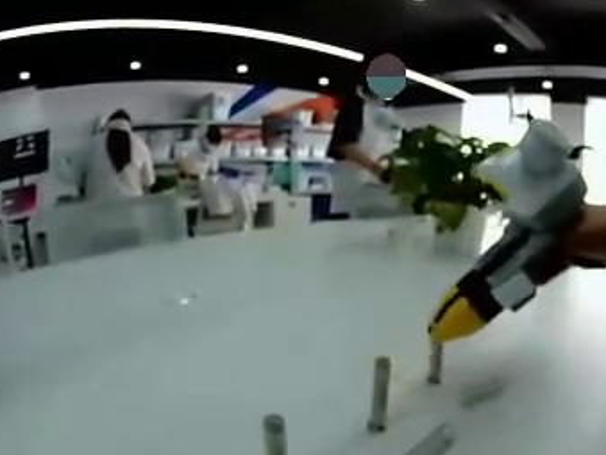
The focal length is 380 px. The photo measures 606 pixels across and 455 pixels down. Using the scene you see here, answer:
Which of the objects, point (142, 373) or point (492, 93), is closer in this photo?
point (142, 373)

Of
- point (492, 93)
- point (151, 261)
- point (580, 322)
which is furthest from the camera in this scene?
point (492, 93)

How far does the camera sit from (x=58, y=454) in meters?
0.21

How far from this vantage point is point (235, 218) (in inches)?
117.61

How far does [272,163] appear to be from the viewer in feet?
15.27

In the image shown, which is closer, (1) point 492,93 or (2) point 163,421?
(2) point 163,421

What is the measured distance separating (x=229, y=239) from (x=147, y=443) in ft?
3.09

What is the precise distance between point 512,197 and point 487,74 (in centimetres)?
496.9

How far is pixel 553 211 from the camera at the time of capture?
0.24 metres

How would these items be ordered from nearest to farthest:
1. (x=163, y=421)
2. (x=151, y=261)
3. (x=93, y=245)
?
(x=163, y=421) < (x=151, y=261) < (x=93, y=245)

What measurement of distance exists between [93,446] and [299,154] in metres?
4.64

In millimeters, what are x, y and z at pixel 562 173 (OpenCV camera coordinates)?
(187, -50, 233)

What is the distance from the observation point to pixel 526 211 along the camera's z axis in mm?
250

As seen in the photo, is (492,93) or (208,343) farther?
(492,93)

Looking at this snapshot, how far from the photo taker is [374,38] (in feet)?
13.64

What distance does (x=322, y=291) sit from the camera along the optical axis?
1.977ft

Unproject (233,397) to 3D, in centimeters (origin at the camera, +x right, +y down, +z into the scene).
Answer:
(-6.4, 14.2, 30.0)

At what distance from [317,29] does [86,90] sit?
272.0cm

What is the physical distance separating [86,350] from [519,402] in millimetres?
474

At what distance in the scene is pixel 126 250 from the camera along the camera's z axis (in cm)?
106.2

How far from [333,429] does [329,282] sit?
0.40 metres

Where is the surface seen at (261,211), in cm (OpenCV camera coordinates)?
(-36.1, -14.7, 332.9)

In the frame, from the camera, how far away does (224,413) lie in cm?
27.5
